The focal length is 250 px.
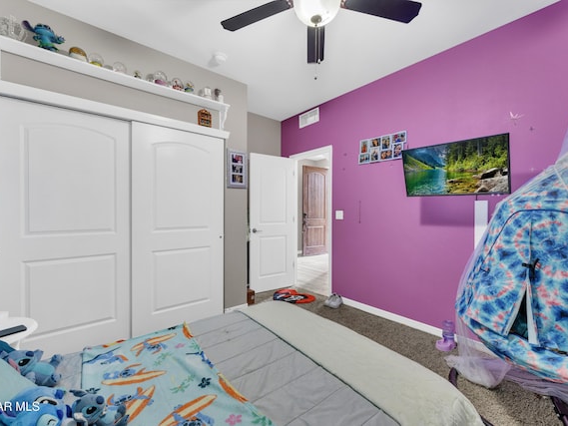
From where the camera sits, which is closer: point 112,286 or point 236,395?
point 236,395

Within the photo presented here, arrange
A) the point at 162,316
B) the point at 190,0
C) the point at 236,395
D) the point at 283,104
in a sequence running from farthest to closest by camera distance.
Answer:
the point at 283,104 → the point at 162,316 → the point at 190,0 → the point at 236,395

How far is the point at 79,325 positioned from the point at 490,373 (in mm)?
3036

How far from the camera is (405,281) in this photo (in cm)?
260

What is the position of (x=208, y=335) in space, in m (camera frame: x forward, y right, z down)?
(1.28, -0.39, 0.63)

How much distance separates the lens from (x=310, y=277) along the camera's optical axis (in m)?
4.29

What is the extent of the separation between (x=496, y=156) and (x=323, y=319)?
1.80m

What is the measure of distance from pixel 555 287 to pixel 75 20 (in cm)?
355

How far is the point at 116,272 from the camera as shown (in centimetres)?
215

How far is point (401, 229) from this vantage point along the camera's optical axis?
265 centimetres

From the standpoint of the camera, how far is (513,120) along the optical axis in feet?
6.43

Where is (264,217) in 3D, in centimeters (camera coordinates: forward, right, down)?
(366, -29, 7)

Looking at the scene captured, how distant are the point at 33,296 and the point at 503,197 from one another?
145 inches

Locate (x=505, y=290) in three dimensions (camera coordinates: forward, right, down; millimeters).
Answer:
(1086, 995, 349)

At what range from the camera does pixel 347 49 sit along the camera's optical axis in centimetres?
232

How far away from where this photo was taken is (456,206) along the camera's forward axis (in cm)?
224

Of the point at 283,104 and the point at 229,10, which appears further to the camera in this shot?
the point at 283,104

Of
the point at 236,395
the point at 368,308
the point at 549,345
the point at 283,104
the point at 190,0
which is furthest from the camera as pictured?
the point at 283,104

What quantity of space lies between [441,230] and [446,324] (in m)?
0.84

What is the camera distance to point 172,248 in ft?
8.01

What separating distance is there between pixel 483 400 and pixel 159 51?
3803 millimetres

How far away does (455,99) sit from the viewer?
7.44ft

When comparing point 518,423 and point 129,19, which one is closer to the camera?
point 518,423
